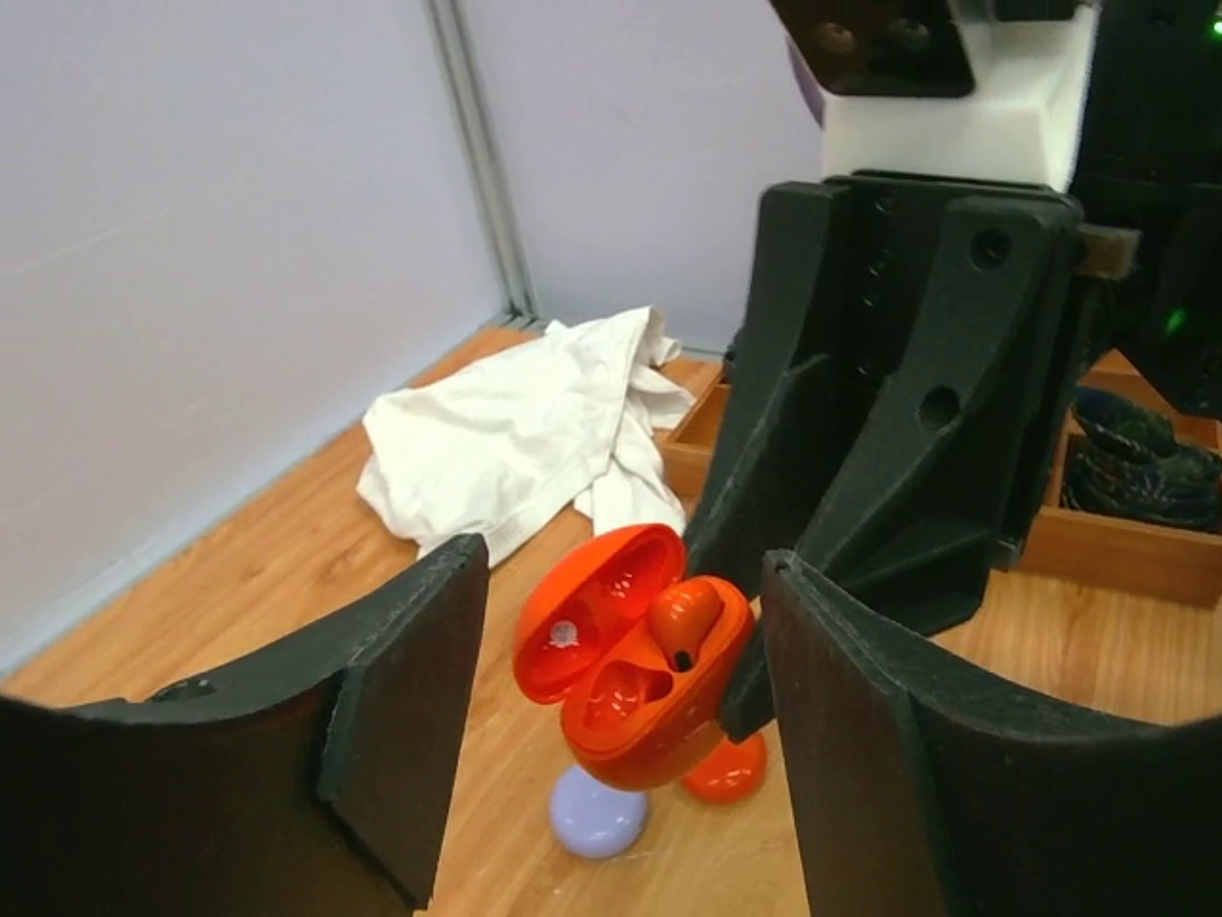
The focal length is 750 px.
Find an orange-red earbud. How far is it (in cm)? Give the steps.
Pixel: (684, 612)
Opposite edges: (664, 652), (699, 580)
Span in the image = √((699 - 664)² + (652 - 580)²) = 80 px
True span ≈ 1.7 cm
Distance from the camera = focal length × true span / span in the image = 750 × 1.7 / 80 = 15.9 cm
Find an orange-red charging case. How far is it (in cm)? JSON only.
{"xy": [638, 721], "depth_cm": 14.5}
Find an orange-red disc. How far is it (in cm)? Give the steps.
Pixel: (728, 774)
Opposite edges: (703, 800), (764, 739)
Span in the image = √((764 - 703)² + (800 - 739)²) = 86 px
True span ≈ 4.3 cm
Distance from the camera = focal length × true span / span in the image = 750 × 4.3 / 86 = 37.5 cm
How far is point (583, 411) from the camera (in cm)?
61.3
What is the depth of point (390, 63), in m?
0.724
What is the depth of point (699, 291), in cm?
80.5
